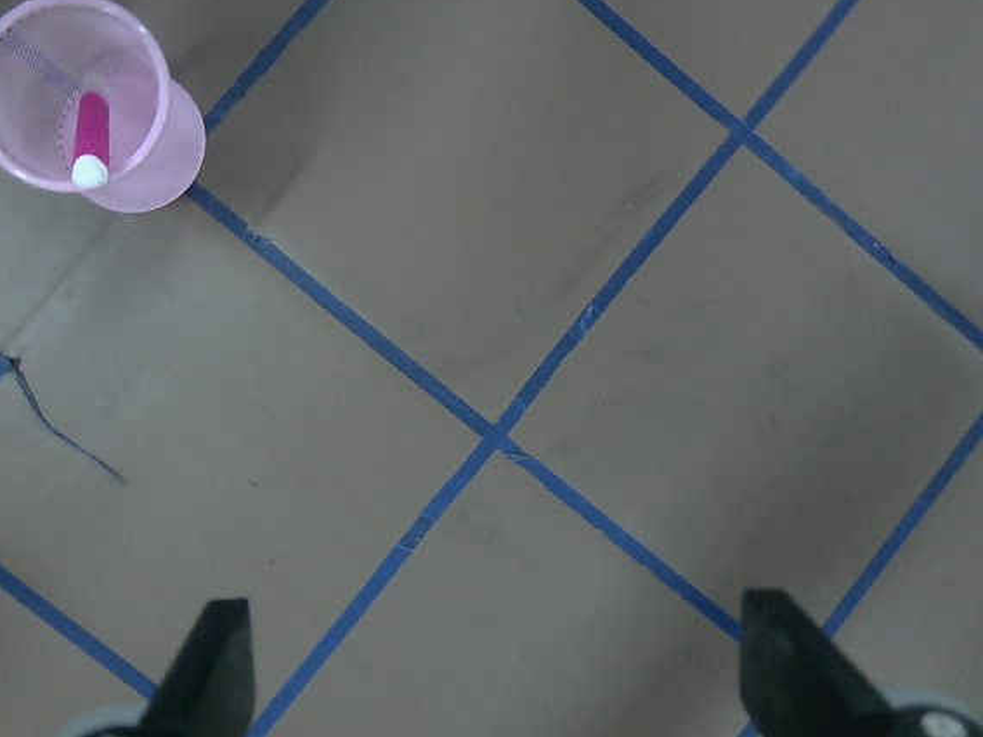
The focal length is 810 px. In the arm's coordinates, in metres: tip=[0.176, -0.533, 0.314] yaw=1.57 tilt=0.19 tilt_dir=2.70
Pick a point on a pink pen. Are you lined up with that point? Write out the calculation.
Pink pen: at (91, 139)
Where the gripper would land: (411, 454)
Error right in the image ≈ -0.149 m
Error up in the image ≈ 0.160 m
Image right, in the arm's axes = (cos(yaw), sin(yaw)) = (cos(1.57), sin(1.57)) = (0.001, 1.000)
Image up, in the arm's axes = (-sin(yaw), cos(yaw)) = (-1.000, 0.001)
Move = error right × image right + error up × image up = -0.149 × (0.001, 1.000) + 0.160 × (-1.000, 0.001) = (-0.160, -0.149) m
Goal = tip + move = (0.176, -0.533) + (-0.160, -0.149) = (0.016, -0.682) m
Distance to move = √((-0.160)² + (-0.149)²) = 0.219 m
Lined up (within 0.02 m)? 0.219 ≥ 0.02, so no
